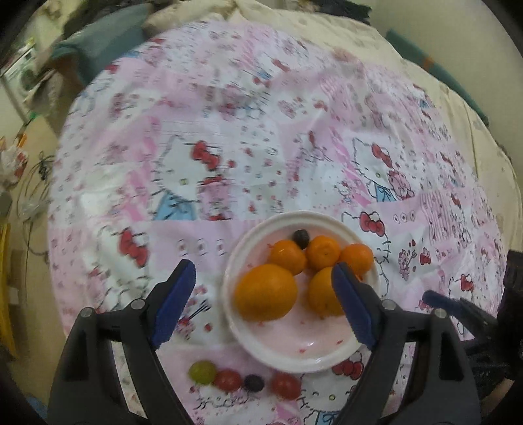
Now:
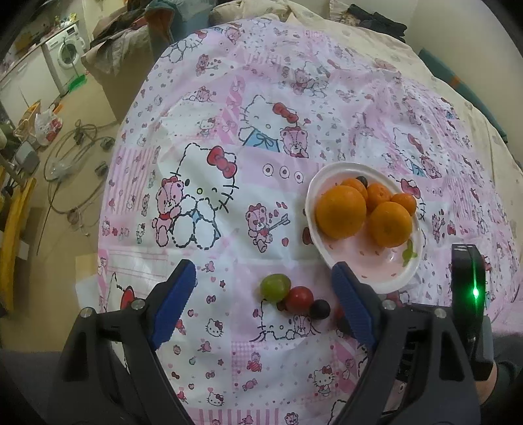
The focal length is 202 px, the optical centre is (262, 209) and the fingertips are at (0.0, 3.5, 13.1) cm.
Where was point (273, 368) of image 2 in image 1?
out of view
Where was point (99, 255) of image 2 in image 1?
[66, 330]
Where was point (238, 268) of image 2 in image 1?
[168, 355]
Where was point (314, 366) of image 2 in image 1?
[257, 424]
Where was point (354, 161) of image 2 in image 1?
[294, 207]
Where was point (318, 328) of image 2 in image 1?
[256, 396]
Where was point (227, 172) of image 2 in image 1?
[140, 260]
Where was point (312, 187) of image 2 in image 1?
[234, 263]
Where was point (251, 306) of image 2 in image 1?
[186, 385]
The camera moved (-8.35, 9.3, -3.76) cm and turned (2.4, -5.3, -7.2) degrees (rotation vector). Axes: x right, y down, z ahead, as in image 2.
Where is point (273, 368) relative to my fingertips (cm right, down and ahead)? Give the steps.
Match in image 1: out of view, so can't triangulate
Estimated depth ~ 15.7 cm
Right of the camera ~ 1.1 cm
Down from the camera ~ 16.0 cm
From the fingertips = (right, down, depth) - fingertips = (1.1, 16.0, 15.7) - (0.0, 3.5, 13.1) = (1.1, 12.5, 2.6) cm
Would the fingertips close on that exact spot? no
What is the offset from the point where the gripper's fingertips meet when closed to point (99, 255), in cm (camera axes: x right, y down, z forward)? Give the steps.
Match in image 1: (66, 330)
Lens distortion: too large to triangulate
Estimated depth ~ 20.8 cm
Right of the camera ~ -22.8 cm
Down from the camera ~ 6.3 cm
From the fingertips = (right, down, depth) - fingertips = (-22.8, 6.3, 20.8) - (0.0, 3.5, 13.1) = (-22.8, 2.8, 7.7) cm
Would the fingertips close on that exact spot? no
